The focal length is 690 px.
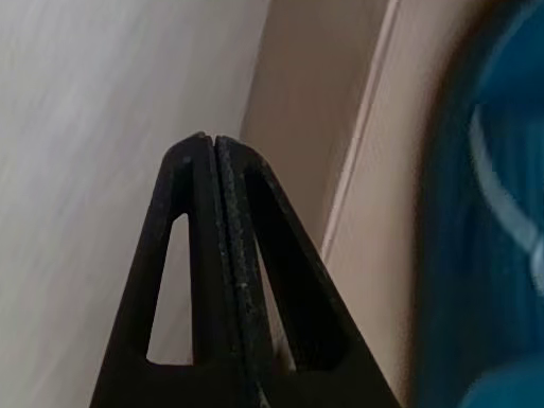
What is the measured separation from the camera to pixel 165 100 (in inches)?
12.67

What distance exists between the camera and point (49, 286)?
342mm

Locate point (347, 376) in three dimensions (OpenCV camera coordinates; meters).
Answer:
(0.009, 0.021, 0.087)

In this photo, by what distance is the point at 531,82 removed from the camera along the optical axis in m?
0.266

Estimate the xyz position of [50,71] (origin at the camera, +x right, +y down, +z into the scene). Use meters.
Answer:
(-0.102, -0.061, 0.304)

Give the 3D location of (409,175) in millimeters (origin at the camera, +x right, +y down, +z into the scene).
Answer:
(54, -12, 295)

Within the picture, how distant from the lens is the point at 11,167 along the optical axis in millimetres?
316

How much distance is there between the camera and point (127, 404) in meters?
0.079

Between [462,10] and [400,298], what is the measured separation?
0.118 meters

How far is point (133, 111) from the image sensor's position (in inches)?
12.59

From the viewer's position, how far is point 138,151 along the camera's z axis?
1.072 ft

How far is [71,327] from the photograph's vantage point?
35.3 centimetres

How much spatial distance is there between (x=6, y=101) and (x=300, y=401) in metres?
0.264

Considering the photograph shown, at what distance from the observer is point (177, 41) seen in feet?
1.027
